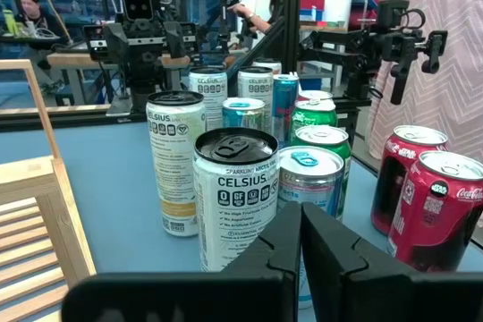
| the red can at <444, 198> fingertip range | 7 inches |
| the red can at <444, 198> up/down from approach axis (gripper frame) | Down by 2 inches |
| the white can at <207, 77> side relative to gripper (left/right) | Left |
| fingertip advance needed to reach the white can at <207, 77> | 13 inches |
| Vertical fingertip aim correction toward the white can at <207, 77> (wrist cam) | Up |
